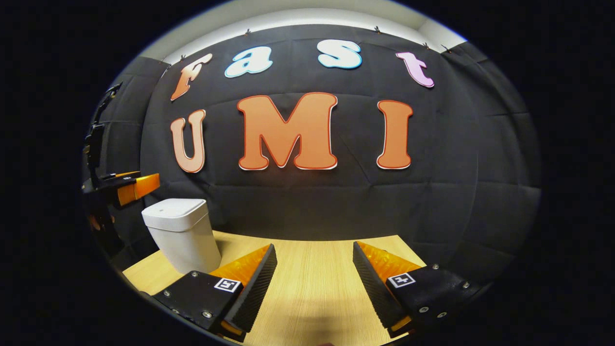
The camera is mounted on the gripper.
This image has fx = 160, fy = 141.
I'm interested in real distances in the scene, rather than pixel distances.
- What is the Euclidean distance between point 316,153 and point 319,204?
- about 271 millimeters
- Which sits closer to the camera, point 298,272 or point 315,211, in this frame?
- point 298,272
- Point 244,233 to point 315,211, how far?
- about 426 millimeters
